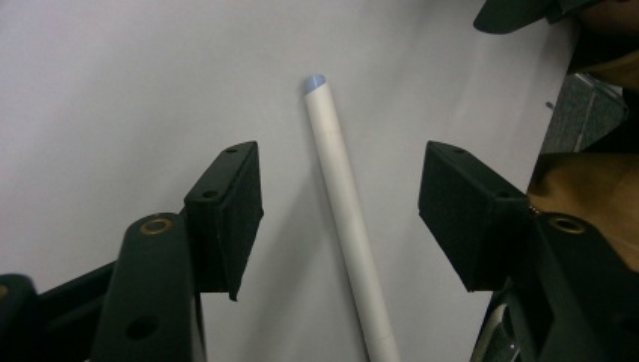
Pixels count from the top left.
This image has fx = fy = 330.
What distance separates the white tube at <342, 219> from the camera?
15 cm
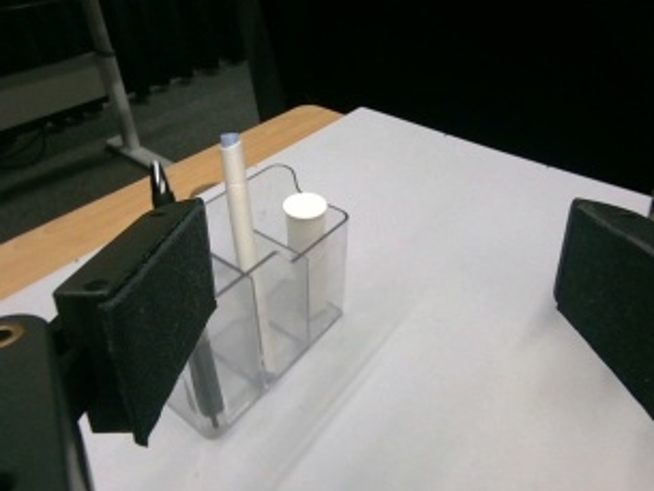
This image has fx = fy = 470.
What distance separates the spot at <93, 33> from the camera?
157 cm
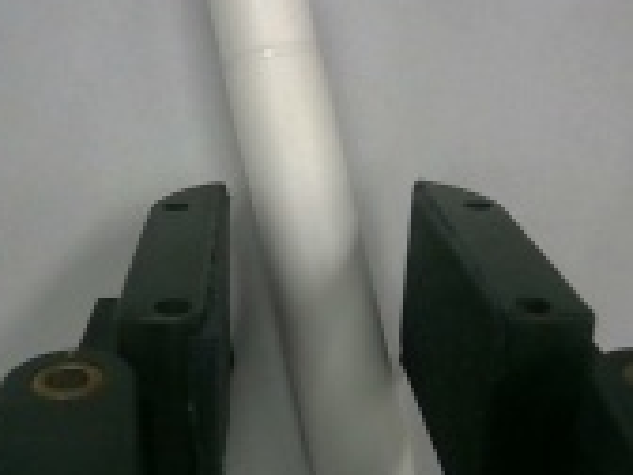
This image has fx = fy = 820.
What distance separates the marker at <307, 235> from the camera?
10 cm
